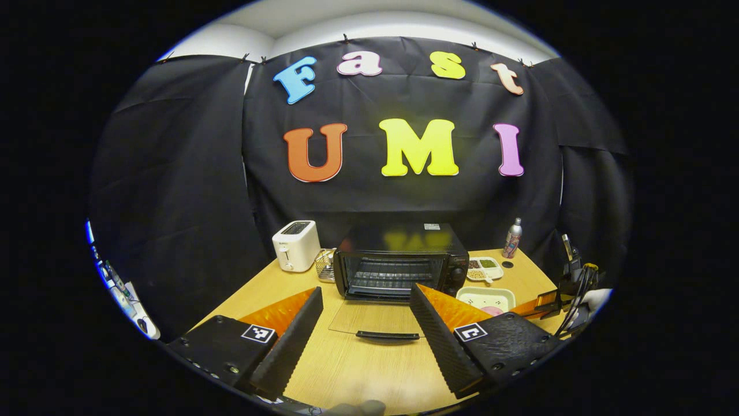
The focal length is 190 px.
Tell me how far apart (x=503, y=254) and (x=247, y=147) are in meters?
1.300

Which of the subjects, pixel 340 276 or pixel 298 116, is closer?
pixel 340 276

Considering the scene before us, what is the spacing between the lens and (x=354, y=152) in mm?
764

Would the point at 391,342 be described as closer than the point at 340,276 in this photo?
Yes

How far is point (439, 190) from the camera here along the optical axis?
0.744 metres

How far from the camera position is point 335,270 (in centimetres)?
44.6

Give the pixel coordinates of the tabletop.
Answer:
(369,369)

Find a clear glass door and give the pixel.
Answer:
[369,317]

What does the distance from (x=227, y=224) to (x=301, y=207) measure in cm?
39.1

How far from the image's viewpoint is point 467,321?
0.078m

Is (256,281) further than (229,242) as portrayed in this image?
No

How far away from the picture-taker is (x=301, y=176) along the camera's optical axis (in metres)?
0.798

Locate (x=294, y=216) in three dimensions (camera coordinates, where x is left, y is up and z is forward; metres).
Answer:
(0.355, -0.019, 0.836)

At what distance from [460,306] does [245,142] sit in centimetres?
104.6

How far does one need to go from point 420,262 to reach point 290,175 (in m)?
0.702

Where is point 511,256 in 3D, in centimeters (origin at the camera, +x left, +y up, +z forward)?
(-57.6, -20.0, 55.7)

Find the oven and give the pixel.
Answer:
(400, 263)

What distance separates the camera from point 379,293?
45.4 centimetres

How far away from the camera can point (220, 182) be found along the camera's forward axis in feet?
2.079

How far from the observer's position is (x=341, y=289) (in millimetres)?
465
